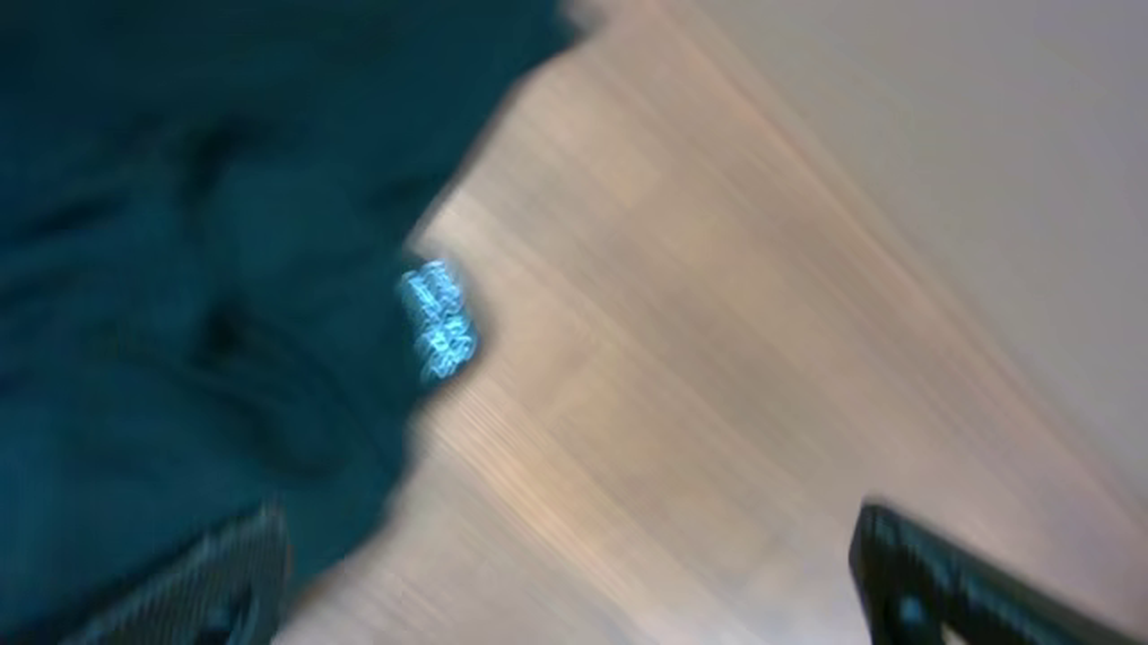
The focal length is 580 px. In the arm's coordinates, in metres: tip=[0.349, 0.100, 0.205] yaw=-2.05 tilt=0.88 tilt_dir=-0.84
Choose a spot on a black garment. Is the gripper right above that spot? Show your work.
Black garment: pixel (237, 133)
Where the gripper would land: (396, 531)
Gap right in the image ≈ -0.097 m
Gap up in the image ≈ 0.175 m
Image right, in the arm's axes = (cos(yaw), sin(yaw)) = (cos(-2.05), sin(-2.05)) = (-0.461, -0.887)
Image up, in the arm's axes = (-sin(yaw), cos(yaw)) = (0.887, -0.461)
Move = gap right · image right + gap up · image up = -0.097 · (-0.461, -0.887) + 0.175 · (0.887, -0.461) = (0.200, 0.005) m
New position = tip + move = (0.349, 0.100) + (0.200, 0.005) = (0.549, 0.105) m
Length of the move = √(0.200² + 0.005²) = 0.200 m
Lined up (within 0.02 m)? 0.200 ≥ 0.02, so no
